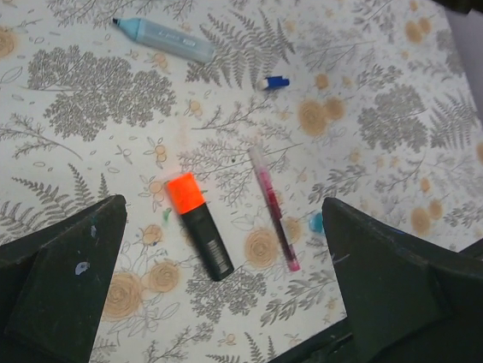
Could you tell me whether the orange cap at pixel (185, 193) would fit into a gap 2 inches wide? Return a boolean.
true
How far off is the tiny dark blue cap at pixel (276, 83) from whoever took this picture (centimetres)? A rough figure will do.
38 centimetres
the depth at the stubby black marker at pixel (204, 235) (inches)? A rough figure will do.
12 inches
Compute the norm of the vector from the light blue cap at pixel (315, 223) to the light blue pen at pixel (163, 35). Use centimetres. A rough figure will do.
26 centimetres
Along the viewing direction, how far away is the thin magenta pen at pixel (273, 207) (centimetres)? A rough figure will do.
36 centimetres
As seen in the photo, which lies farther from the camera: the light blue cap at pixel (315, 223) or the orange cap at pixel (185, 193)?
the light blue cap
